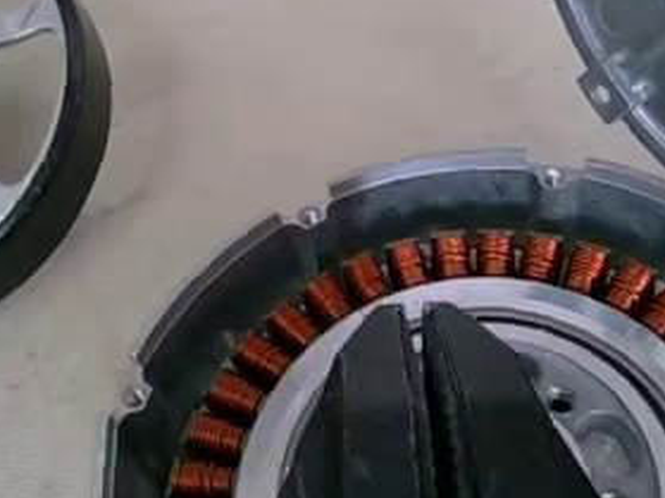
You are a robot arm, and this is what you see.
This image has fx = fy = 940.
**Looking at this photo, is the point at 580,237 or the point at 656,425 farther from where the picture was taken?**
I think the point at 580,237.

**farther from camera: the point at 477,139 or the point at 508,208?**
The point at 477,139 is further.

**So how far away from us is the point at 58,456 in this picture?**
Around 14.6 centimetres.

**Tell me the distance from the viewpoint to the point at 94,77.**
Close to 16.5 centimetres.

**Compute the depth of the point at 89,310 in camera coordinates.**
It's 16.2 centimetres away.

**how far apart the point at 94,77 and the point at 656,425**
Around 10.9 centimetres, point to point.

